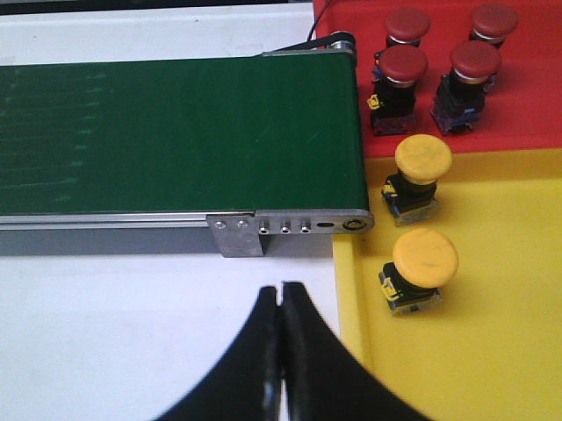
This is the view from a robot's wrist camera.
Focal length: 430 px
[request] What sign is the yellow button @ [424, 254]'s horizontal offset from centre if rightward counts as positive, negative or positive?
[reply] Positive
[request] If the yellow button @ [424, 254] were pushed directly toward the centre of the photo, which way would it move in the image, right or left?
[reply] Left
